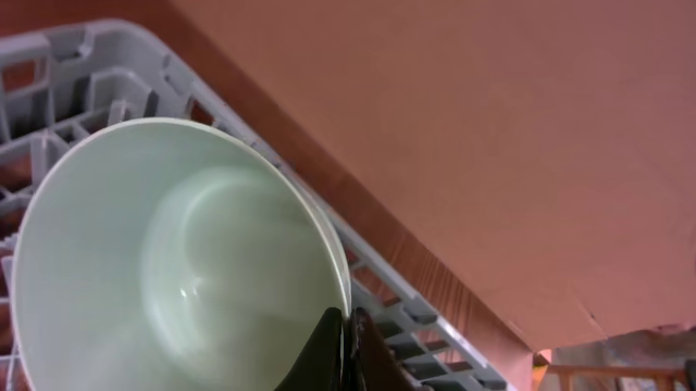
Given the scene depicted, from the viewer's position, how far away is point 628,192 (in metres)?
0.350

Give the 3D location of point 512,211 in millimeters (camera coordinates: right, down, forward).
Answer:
(197, 20, 412)

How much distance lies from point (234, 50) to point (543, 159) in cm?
37.8

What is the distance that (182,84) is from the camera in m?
0.286

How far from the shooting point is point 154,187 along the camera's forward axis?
5.07 inches

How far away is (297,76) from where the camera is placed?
42.1 cm

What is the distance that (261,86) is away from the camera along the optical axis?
454 millimetres

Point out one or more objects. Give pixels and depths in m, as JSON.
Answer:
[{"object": "rack", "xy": [65, 49], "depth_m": 0.251}, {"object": "pale bowl", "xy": [163, 261], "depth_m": 0.140}]

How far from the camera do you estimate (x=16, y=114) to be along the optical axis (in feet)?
0.830

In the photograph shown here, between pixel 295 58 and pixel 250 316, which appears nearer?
pixel 250 316

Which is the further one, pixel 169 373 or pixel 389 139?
pixel 389 139

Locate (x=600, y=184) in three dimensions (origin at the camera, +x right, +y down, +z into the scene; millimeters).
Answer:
(259, -10, 354)

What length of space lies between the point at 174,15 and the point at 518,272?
21.58 inches

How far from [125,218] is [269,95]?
35.5 cm

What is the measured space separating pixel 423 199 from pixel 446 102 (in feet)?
0.439

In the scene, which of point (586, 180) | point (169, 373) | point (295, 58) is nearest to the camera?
point (169, 373)

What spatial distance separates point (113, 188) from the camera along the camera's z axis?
0.122 meters

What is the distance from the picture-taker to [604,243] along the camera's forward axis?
39.3cm
